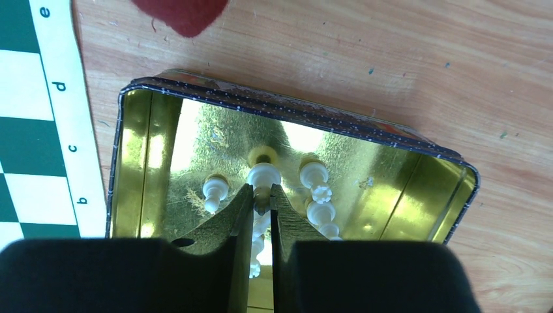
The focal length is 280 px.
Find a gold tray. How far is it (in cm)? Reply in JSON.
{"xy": [200, 123], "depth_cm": 16.4}
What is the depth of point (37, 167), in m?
0.17
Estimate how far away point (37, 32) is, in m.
0.14
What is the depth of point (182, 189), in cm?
18.1
